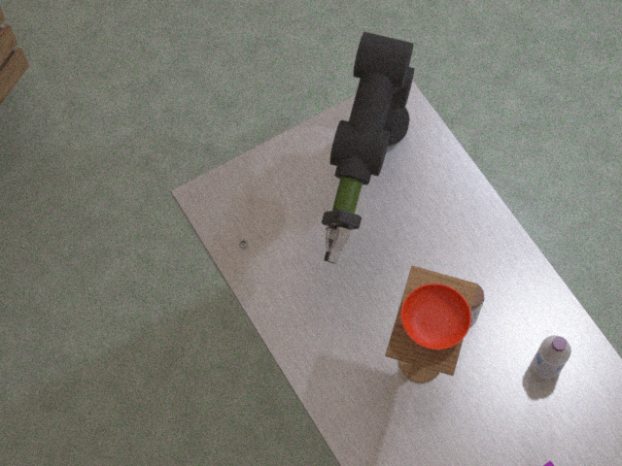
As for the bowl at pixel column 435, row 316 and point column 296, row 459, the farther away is point column 296, row 459.
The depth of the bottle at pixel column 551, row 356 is 2.45 m.
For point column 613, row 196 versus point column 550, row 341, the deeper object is point column 613, row 196.
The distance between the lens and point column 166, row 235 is 3.44 m.
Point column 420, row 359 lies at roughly 2.28 m from the camera.
